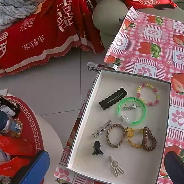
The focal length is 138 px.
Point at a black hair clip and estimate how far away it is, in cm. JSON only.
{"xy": [113, 98], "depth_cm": 38.2}
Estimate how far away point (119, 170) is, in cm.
31.1
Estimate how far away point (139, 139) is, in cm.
33.7
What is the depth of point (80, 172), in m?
0.307
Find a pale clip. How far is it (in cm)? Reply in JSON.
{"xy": [116, 166], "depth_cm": 31.6}
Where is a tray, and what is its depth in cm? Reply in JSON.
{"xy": [82, 129], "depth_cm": 35.6}
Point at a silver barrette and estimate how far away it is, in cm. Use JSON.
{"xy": [101, 128], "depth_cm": 35.0}
